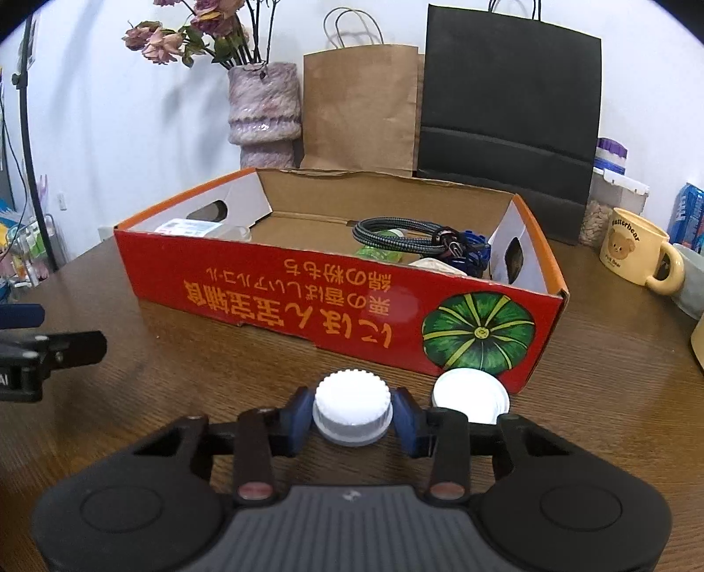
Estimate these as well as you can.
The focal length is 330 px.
Give the depth of the spot at pixel (430, 446) relative to the camera.
(a) 20 cm
(b) 9 cm
b

What is the direct line distance between the spot at pixel (318, 111) and the spot at pixel (204, 379)?
(a) 49 cm
(b) 84 cm
a

From the camera, how far is the spot at pixel (204, 379)?
(a) 30 cm
(b) 18 cm
b

what's the gap in depth from the spot at pixel (123, 439) to the spot at pixel (614, 172)
(a) 12 cm
(b) 17 cm
b

How far away does the spot at pixel (349, 121) sit from the point where this was shot?
(a) 30 cm
(b) 46 cm
b

Depth-wise, which is further back, the spot at pixel (318, 111) or the spot at pixel (572, 273)?
(a) the spot at pixel (318, 111)
(b) the spot at pixel (572, 273)
a

How far is the spot at pixel (430, 446) from the spot at pixel (614, 172)?
(a) 13 cm
(b) 25 cm
(c) 47 cm
(d) 7 cm
c

